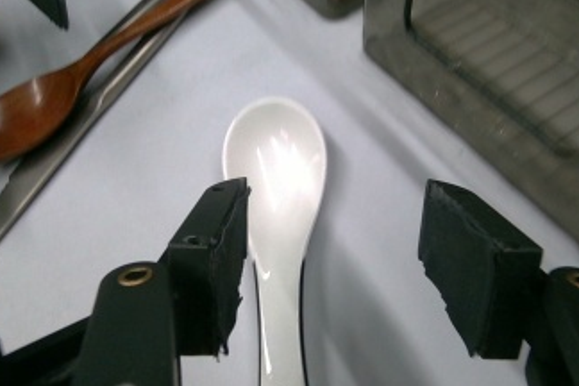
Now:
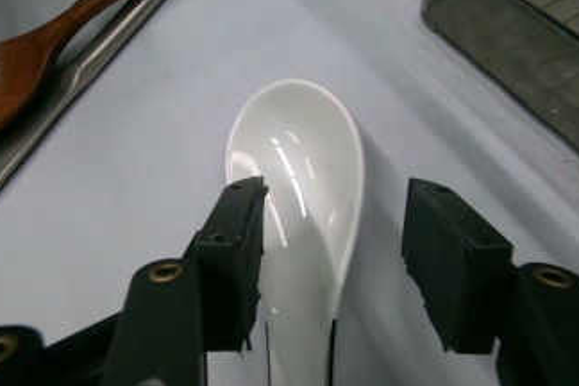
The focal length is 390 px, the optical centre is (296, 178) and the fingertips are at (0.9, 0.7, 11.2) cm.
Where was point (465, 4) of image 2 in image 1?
[389, 43]
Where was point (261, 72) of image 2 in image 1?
[244, 94]
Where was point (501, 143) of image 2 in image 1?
[420, 142]
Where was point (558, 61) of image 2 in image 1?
[449, 83]
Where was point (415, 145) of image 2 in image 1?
[361, 149]
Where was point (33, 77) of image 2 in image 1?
[67, 101]
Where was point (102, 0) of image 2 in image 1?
[120, 42]
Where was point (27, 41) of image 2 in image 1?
[63, 74]
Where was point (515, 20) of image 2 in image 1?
[421, 56]
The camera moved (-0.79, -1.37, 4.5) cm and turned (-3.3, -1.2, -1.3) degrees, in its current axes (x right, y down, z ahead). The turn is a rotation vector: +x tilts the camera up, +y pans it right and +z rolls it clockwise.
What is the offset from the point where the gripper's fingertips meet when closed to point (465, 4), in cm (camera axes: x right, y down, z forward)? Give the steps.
Match in image 1: (389, 43)
Lens distortion: small
Corrected for the turn = (389, 43) rotated by (3.3, 1.2, 1.3) degrees = (403, 19)
Shift in x = 403 - 465 = -62 px
Pixels from centre = 403 - 296 = 107 px
Depth = (focal length · move right - pixels from centre · move ahead) / shift = (390 · (-0.79) - 107 · 4.5) / (-62) = (-308.1 - 481.5) / (-62) = -789.6 / (-62) = 12.7 cm
Right of the camera = (x - centre x) · depth / focal length = (465 - 296) · 12.7 / 390 = 5.5 cm
Down from the camera = (y - centre y) · depth / focal length = (4 - 178) · 12.7 / 390 = -5.7 cm
From the fingertips = (right, down, depth) - fingertips = (5.5, -5.7, 12.7) - (0.9, 0.7, 11.2) = (4.6, -6.4, 1.5) cm
If I closed now, would that point be between the fingertips? no
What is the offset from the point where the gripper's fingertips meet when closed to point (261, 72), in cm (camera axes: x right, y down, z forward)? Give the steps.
Match in image 1: (244, 94)
Lens distortion: small
Corrected for the turn = (244, 94) rotated by (3.3, 1.2, 1.3) degrees = (254, 69)
Shift in x = 254 - 261 = -7 px, too small to triangulate
Depth by eye ≈ 15.2 cm
Right of the camera = (x - centre x) · depth / focal length = (261 - 296) · 15.2 / 390 = -1.4 cm
Down from the camera = (y - centre y) · depth / focal length = (72 - 178) · 15.2 / 390 = -4.1 cm
From the fingertips = (right, down, depth) - fingertips = (-1.4, -4.1, 15.2) - (0.9, 0.7, 11.2) = (-2.3, -4.8, 4.0) cm
If I closed now, would that point be between the fingertips? no
